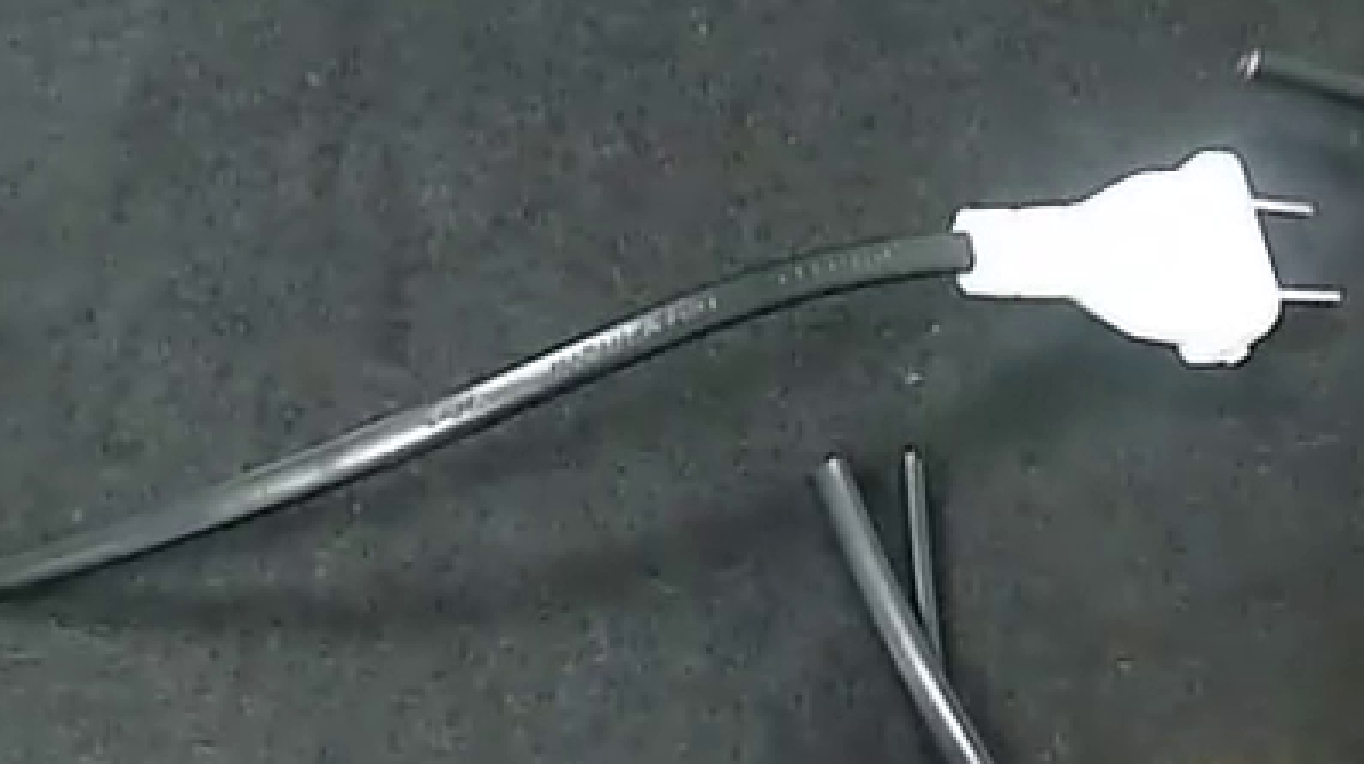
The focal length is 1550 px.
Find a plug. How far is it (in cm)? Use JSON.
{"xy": [1163, 255], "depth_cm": 18.1}
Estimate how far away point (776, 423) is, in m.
0.191
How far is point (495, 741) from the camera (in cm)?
18.0
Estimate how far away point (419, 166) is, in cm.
20.1
